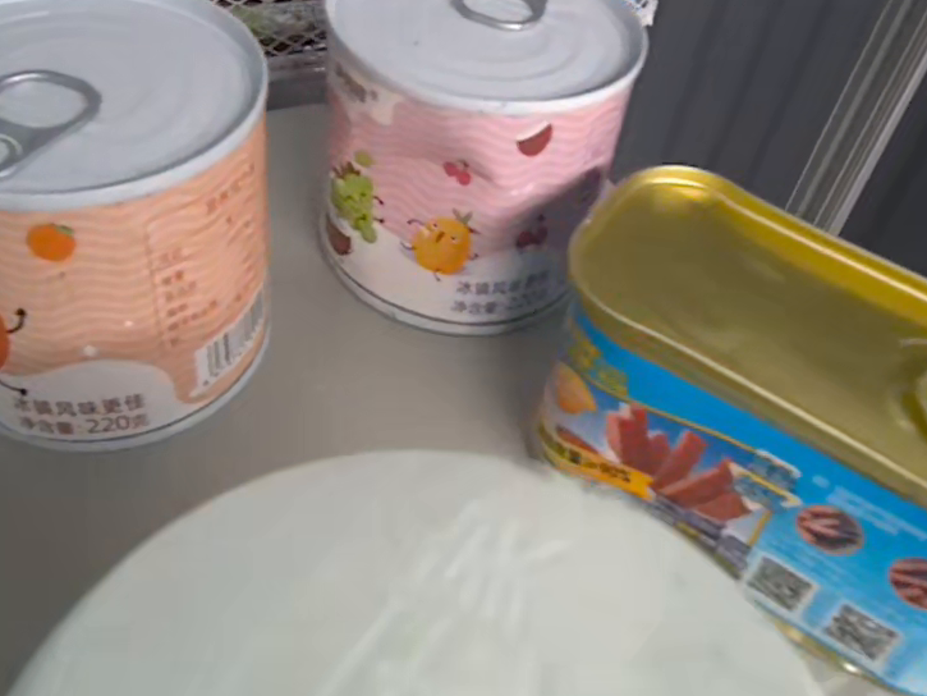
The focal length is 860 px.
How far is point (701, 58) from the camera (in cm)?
60.3
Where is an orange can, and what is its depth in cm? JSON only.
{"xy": [67, 193], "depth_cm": 14.1}
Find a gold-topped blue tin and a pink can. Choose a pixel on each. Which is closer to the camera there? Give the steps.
Gold-topped blue tin: pixel (849, 408), depth: about 14.5 cm
Pink can: pixel (485, 127), depth: about 17.8 cm
Comparison: 14.5 < 17.8
Answer: gold-topped blue tin
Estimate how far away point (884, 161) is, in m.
0.729
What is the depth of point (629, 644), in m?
0.073
